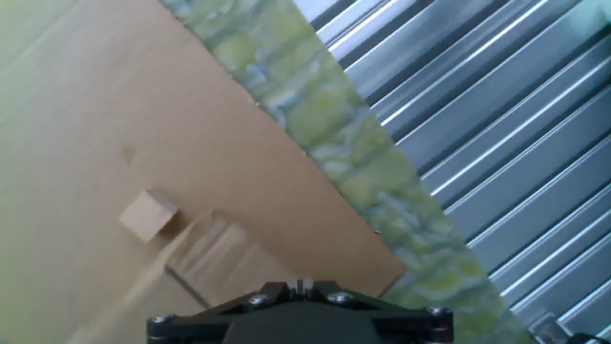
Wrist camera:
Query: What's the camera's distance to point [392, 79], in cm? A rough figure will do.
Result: 37 centimeters
